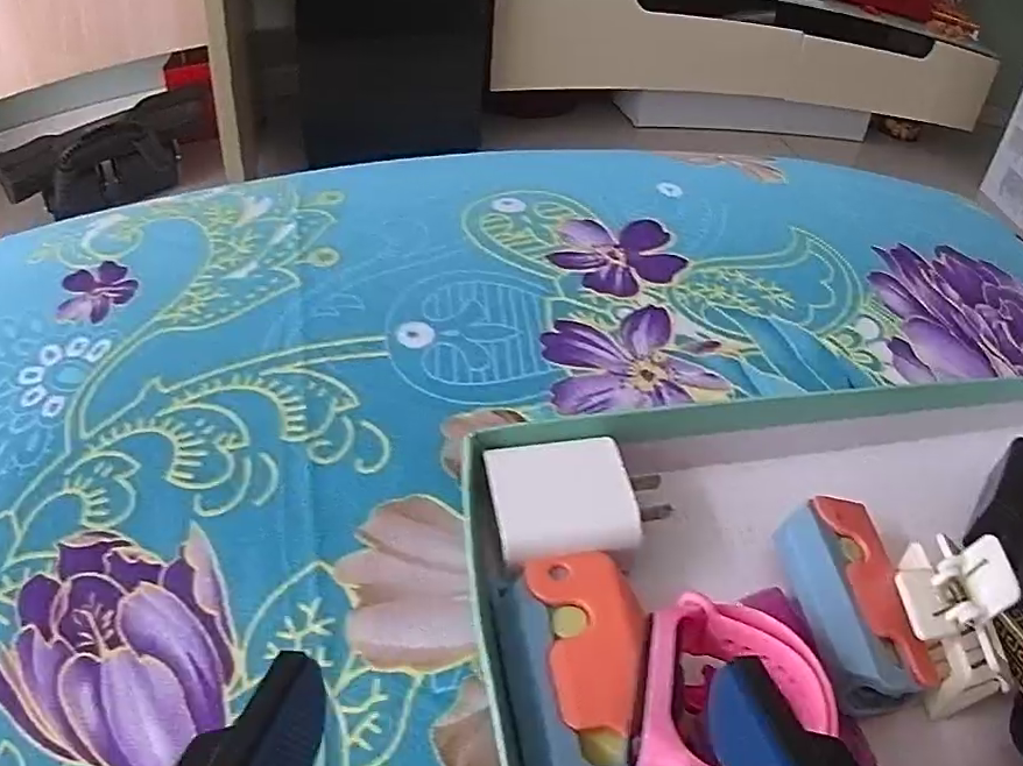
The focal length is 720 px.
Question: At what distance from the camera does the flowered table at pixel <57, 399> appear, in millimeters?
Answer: 248

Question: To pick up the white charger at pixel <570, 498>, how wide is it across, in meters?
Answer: 0.04

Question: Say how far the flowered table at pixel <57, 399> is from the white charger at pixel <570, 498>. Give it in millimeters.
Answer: 209

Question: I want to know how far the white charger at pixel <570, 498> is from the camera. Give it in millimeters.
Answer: 210

